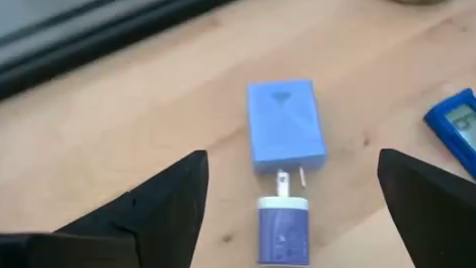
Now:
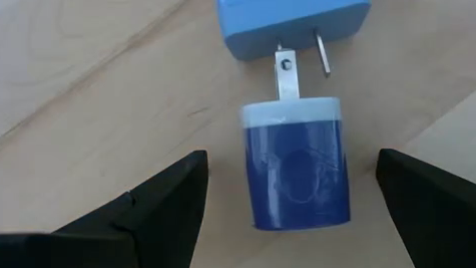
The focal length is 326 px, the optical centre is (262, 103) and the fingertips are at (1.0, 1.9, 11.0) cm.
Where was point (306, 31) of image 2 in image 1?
[294, 164]
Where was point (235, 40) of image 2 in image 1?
[258, 163]
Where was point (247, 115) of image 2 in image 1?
[261, 202]
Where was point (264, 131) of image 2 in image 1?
[269, 211]
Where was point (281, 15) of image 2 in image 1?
[282, 155]
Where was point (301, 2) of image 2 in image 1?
[293, 150]
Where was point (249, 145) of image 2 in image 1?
[260, 217]
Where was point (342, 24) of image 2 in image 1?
[313, 163]
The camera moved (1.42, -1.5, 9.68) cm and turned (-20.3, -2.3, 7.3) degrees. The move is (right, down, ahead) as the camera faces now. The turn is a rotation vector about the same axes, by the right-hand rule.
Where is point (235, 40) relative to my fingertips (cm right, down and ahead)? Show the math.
Same point in image 1: (258, 163)
Lens distortion: small
Without the rotation = (258, 163) rotated by (20.3, 2.3, -7.3) degrees = (271, 46)
Disparity in x = 271 − 235 = 36 px
Pixels from centre = 271 − 262 = 9 px
Depth = (focal length × move right − pixels from centre × move ahead) ÷ disparity = (326 × 1.42 − 9 × 9.68) ÷ 36 = (462.92 − 87.12) ÷ 36 = 375.8 ÷ 36 = 10.4 cm
Right of the camera = (x − centre x) × depth ÷ focal length = (235 − 262) × 10.4 ÷ 326 = -0.9 cm
Down from the camera = (y − centre y) × depth ÷ focal length = (40 − 103) × 10.4 ÷ 326 = -2.0 cm
Offset = (right, down, depth) − fingertips = (-0.9, -2.0, 10.4) − (1.0, 1.9, 11.0) = (-1.9, -3.9, -0.6) cm
Would the fingertips close on that exact spot? no
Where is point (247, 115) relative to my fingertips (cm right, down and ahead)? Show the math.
Same point in image 1: (261, 202)
Lens distortion: small
Without the rotation = (261, 202) rotated by (20.3, 2.3, -7.3) degrees = (279, 82)
Disparity in y = 82 − 115 = -33 px
Pixels from centre = 82 − 103 = -21 px
Depth = (focal length × move down − pixels from centre × move ahead) ÷ disparity = (326 × (-1.5) − (-21) × 9.68) ÷ (-33) = (-489 − (-203.28)) ÷ (-33) = -285.72 ÷ (-33) = 8.7 cm
Right of the camera = (x − centre x) × depth ÷ focal length = (247 − 262) × 8.7 ÷ 326 = -0.4 cm
Down from the camera = (y − centre y) × depth ÷ focal length = (115 − 103) × 8.7 ÷ 326 = 0.3 cm
Offset = (right, down, depth) − fingertips = (-0.4, 0.3, 8.7) − (1.0, 1.9, 11.0) = (-1.4, -1.6, -2.3) cm
Would the fingertips close on that exact spot? no
